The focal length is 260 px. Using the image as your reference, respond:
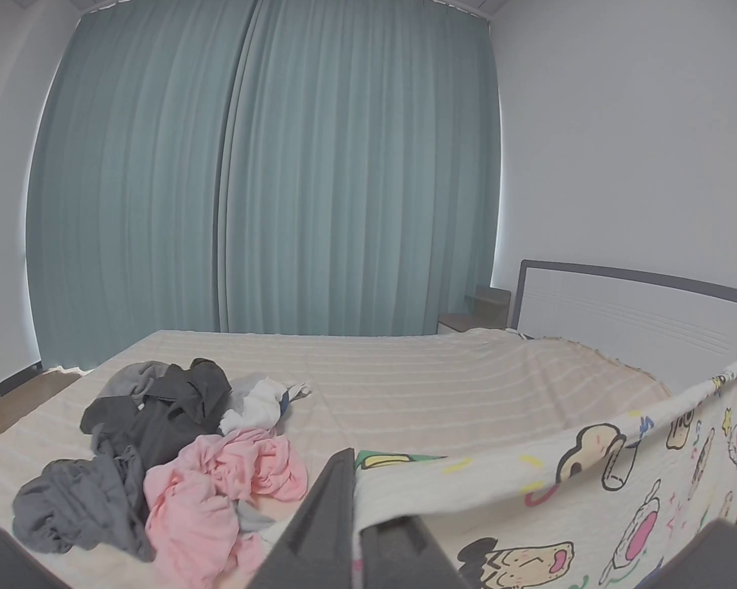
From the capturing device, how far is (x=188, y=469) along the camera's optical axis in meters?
0.24

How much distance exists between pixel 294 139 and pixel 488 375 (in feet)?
4.89

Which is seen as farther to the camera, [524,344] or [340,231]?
[340,231]

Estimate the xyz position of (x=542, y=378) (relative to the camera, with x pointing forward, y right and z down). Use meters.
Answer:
(0.742, 0.574, 0.264)

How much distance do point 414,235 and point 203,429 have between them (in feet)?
4.82

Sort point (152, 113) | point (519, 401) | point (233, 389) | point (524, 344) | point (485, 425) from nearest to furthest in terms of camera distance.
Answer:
point (233, 389), point (485, 425), point (519, 401), point (524, 344), point (152, 113)

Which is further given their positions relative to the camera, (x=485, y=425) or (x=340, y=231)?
(x=340, y=231)

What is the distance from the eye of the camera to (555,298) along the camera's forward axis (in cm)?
119.0

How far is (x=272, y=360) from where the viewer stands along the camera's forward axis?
86.7cm

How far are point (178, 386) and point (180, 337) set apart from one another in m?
0.84

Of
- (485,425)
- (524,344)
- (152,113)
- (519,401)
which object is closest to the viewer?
(485,425)

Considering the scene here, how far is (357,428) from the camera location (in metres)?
0.54

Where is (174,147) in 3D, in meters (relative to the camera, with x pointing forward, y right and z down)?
(1.160, -1.078, -0.864)

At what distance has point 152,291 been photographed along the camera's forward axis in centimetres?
125.3

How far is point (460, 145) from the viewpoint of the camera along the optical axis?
1567 mm

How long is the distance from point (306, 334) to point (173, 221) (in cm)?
100.6

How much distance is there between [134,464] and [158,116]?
1.81 metres

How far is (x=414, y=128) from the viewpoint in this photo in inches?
57.89

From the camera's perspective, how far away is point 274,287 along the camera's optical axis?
1.41 m

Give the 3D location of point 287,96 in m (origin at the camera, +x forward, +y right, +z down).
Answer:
(1.276, -0.444, -1.148)

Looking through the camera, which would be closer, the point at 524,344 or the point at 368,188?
the point at 524,344

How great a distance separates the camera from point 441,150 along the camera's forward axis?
1534mm

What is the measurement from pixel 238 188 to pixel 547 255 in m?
1.72
